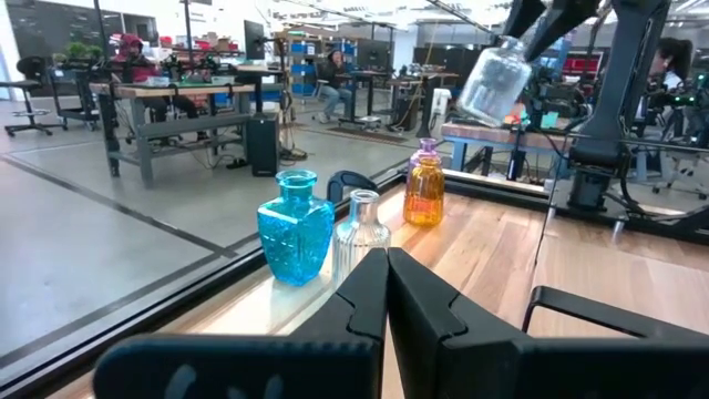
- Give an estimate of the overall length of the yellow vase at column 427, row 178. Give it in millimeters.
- approximately 115 mm
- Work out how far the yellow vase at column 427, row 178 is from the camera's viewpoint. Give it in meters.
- approximately 0.582 m
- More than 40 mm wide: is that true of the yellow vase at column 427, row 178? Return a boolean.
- true
